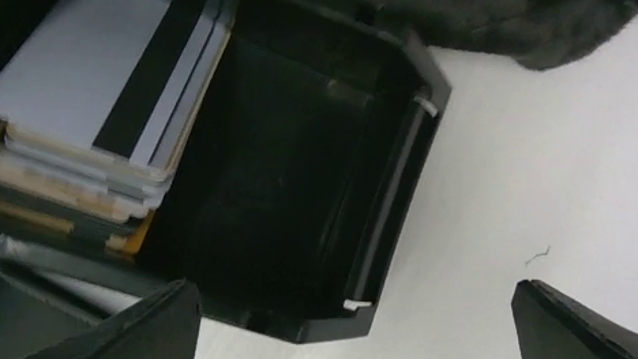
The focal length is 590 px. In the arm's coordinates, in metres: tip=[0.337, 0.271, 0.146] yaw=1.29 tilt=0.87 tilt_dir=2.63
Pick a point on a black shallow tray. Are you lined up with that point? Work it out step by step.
Black shallow tray: at (285, 205)
Where the gripper would land if it went straight down: (283, 245)
Error right in the image ≈ 0.001 m
Error up in the image ≈ 0.019 m
Image right, in the arm's axes = (cos(yaw), sin(yaw)) = (cos(1.29), sin(1.29)) = (0.277, 0.961)
Image up, in the arm's axes = (-sin(yaw), cos(yaw)) = (-0.961, 0.277)
Move = error right × image right + error up × image up = 0.001 × (0.277, 0.961) + 0.019 × (-0.961, 0.277) = (-0.018, 0.006) m
Target = tip + move = (0.337, 0.271) + (-0.018, 0.006) = (0.319, 0.277) m
Distance to move = √((-0.018)² + 0.006²) = 0.019 m
Lined up (within 0.02 m)? 0.019 < 0.02, so yes
